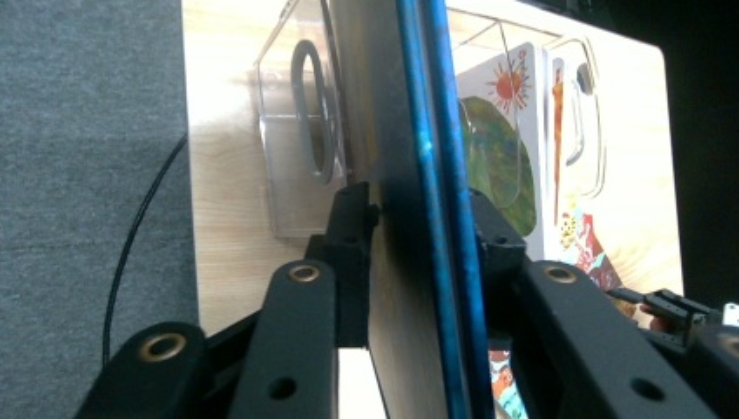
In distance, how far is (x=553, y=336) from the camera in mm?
60

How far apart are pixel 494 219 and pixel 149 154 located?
0.918 meters

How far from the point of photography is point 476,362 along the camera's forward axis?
0.221 ft

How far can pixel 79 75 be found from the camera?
0.780m

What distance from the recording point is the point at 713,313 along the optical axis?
1.551 ft

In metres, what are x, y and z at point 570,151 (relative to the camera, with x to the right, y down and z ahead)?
(0.171, -0.049, 0.319)

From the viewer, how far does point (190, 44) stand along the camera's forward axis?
0.293m

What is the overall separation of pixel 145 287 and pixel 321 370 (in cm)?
91.9

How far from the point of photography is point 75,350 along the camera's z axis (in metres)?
0.752

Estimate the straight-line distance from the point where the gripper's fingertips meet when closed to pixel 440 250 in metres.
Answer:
0.046

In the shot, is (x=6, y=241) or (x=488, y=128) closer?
(x=488, y=128)

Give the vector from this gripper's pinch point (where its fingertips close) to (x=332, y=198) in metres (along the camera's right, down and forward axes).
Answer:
(-0.044, -0.018, 0.231)

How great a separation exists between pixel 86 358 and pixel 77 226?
0.269 m

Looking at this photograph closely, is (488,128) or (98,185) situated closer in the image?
(488,128)

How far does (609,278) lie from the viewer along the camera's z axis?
0.532 m

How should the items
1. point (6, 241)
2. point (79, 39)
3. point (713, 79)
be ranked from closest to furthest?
point (6, 241) < point (79, 39) < point (713, 79)

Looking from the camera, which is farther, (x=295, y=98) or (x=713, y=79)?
(x=713, y=79)

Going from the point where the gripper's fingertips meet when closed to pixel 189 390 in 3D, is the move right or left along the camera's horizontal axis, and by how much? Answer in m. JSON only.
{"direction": "left", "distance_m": 0.034}

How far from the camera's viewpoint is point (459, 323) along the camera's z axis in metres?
0.068

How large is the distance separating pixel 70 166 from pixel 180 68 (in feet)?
1.025

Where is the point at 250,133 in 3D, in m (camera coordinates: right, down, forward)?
(-0.098, -0.062, 0.311)

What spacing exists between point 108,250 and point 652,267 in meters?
1.039

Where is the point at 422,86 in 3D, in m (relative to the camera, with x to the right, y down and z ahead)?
(0.010, -0.022, 0.068)

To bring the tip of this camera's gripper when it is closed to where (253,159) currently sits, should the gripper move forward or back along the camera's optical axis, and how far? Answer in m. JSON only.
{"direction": "forward", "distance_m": 0.199}

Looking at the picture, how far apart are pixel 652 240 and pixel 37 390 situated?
1156 millimetres

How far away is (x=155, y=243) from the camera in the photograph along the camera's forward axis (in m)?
0.834

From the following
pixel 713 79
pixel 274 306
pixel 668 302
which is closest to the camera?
pixel 274 306
